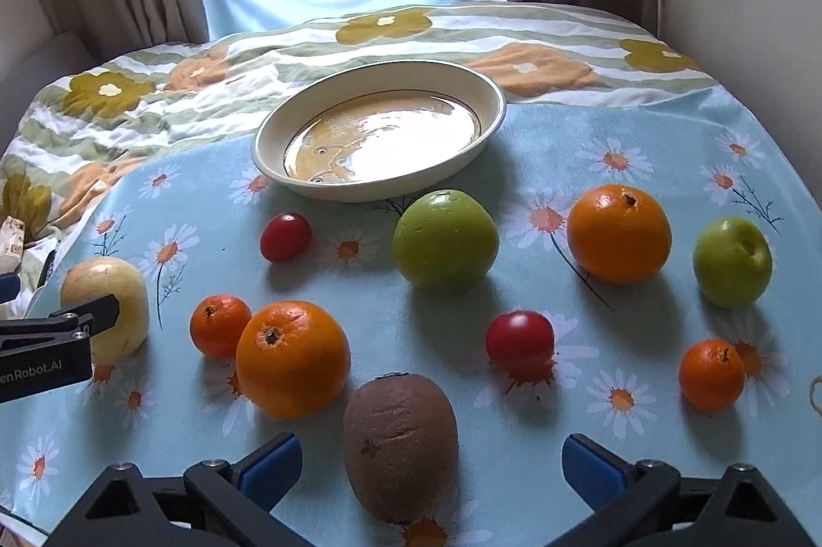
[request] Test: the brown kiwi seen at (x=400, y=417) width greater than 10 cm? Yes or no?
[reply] no
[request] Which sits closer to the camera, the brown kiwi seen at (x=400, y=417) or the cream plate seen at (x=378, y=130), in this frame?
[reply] the brown kiwi
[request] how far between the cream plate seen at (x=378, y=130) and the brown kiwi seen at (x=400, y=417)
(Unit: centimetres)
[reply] 25.6 cm
